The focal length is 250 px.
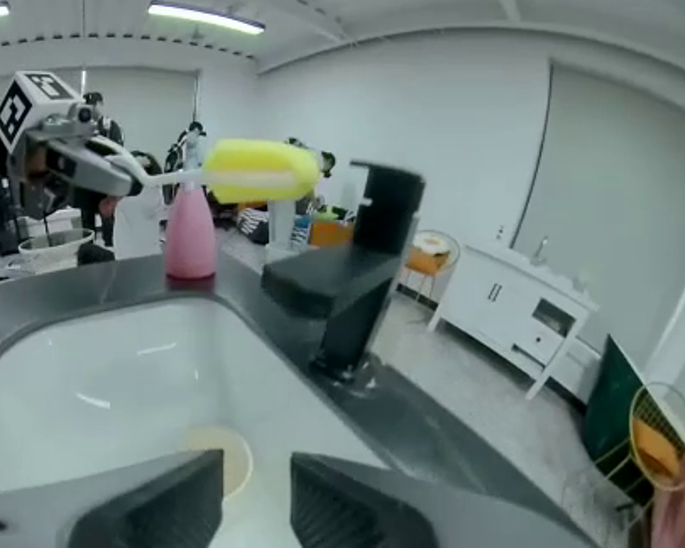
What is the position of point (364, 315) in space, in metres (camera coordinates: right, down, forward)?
(0.019, 0.034, 0.219)

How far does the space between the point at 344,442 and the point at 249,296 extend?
23.8 centimetres

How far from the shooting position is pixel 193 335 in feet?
0.928

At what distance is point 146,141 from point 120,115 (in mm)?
565

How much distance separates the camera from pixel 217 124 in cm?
369.9

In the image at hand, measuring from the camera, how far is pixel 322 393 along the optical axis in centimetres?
21.2

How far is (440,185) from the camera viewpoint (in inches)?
101.63

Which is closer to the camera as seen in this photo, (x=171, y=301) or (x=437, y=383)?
(x=171, y=301)

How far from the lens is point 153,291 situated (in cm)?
29.3

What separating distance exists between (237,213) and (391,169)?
428.0cm

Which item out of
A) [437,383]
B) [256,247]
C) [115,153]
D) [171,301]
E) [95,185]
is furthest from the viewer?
[256,247]

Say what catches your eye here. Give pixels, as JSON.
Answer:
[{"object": "cup", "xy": [235, 462]}]

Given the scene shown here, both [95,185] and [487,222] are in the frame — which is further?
[487,222]

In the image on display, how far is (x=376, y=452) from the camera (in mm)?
178

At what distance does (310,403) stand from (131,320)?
0.835 feet

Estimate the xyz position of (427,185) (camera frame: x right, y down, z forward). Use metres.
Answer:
(0.858, -0.887, 2.661)

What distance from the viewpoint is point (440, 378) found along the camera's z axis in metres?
1.656

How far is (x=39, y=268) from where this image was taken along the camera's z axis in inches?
41.69
